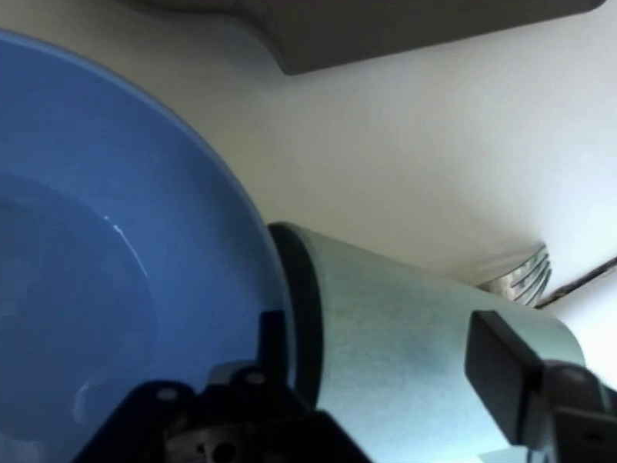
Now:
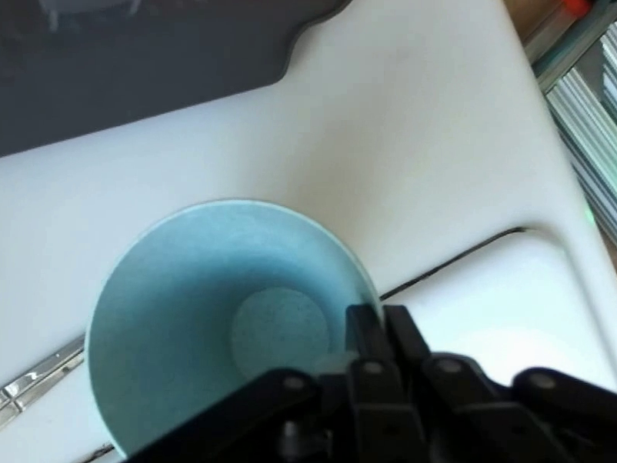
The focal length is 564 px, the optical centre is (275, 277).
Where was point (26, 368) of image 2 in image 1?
hidden
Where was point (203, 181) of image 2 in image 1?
[493, 115]
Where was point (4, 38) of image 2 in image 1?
out of view
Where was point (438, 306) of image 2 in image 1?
out of view
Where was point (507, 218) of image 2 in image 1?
out of view
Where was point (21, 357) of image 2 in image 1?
hidden
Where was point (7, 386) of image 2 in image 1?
hidden
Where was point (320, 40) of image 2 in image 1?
out of view
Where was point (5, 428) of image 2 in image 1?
hidden
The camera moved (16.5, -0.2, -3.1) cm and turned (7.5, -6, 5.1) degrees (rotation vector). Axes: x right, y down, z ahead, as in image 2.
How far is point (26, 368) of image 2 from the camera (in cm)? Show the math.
Same point in image 1: hidden, so can't triangulate
Estimated depth ≈ 26.9 cm
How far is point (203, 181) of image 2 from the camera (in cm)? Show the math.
Same point in image 1: (493, 115)
Lens distortion: small
With the camera's turn undone = (493, 115) rotated by (-7.5, 6, -5.1) degrees = (543, 166)
Shift in x = 543 - 203 = 340 px
Pixels from centre = 543 - 275 = 268 px
Depth = (focal length * move right - pixels from centre * move ahead) / shift = (564 * 16.5 - 268 * (-3.1)) / 340 = (9306 - (-830.8)) / 340 = 10136.8 / 340 = 29.8 cm
